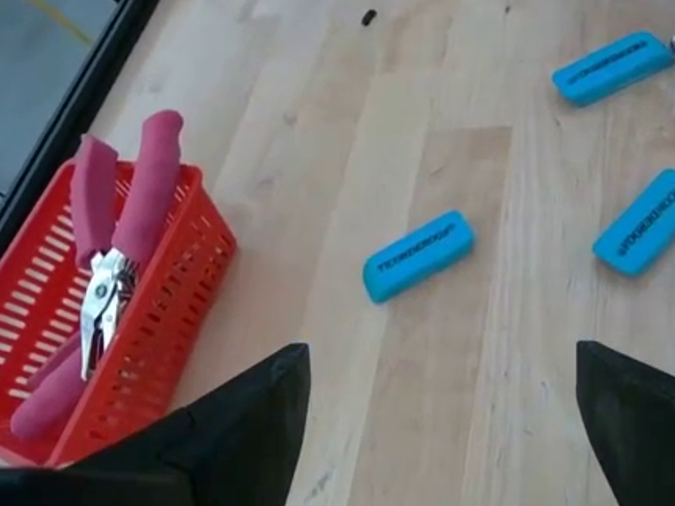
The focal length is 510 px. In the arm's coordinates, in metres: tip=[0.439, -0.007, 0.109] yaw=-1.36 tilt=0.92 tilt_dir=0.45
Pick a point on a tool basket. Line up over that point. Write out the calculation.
Tool basket: at (22, 318)
Spot straight below the gripper: (502, 456)
Error right in the picture ≈ -0.251 m
Error up in the picture ≈ 0.080 m
Picture right, in the arm's axes = (cos(yaw), sin(yaw)) = (cos(-1.36), sin(-1.36)) = (0.209, -0.978)
Picture up, in the arm's axes = (-sin(yaw), cos(yaw)) = (0.978, 0.209)
Move = error right × picture right + error up × picture up = -0.251 × (0.209, -0.978) + 0.080 × (0.978, 0.209) = (0.026, 0.262) m
New position = tip + move = (0.439, -0.007) + (0.026, 0.262) = (0.465, 0.255) m
Distance to move = √(0.026² + 0.262²) = 0.263 m
Lined up before the move (within 0.02 m)? 0.263 ≥ 0.02, so no
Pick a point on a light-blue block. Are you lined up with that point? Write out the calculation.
Light-blue block: at (636, 55)
Spot straight below the gripper: (502, 456)
Error right in the picture ≈ 0.088 m
Error up in the picture ≈ 0.181 m
Picture right, in the arm's axes = (cos(yaw), sin(yaw)) = (cos(-1.36), sin(-1.36)) = (0.209, -0.978)
Picture up, in the arm's axes = (-sin(yaw), cos(yaw)) = (0.978, 0.209)
Move = error right × picture right + error up × picture up = 0.088 × (0.209, -0.978) + 0.181 × (0.978, 0.209) = (0.195, -0.048) m
New position = tip + move = (0.439, -0.007) + (0.195, -0.048) = (0.634, -0.055) m
Distance to move = √(0.195² + (-0.048)²) = 0.201 m
Lined up (within 0.02 m)? 0.201 ≥ 0.02, so no
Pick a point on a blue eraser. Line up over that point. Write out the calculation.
Blue eraser: at (438, 242)
Spot straight below the gripper: (502, 456)
Error right in the picture ≈ -0.018 m
Error up in the picture ≈ 0.096 m
Picture right, in the arm's axes = (cos(yaw), sin(yaw)) = (cos(-1.36), sin(-1.36)) = (0.209, -0.978)
Picture up, in the arm's axes = (-sin(yaw), cos(yaw)) = (0.978, 0.209)
Move = error right × picture right + error up × picture up = -0.018 × (0.209, -0.978) + 0.096 × (0.978, 0.209) = (0.090, 0.038) m
New position = tip + move = (0.439, -0.007) + (0.090, 0.038) = (0.529, 0.031) m
Distance to move = √(0.090² + 0.038²) = 0.098 m
Lined up before the move (within 0.02 m)? 0.098 ≥ 0.02, so no
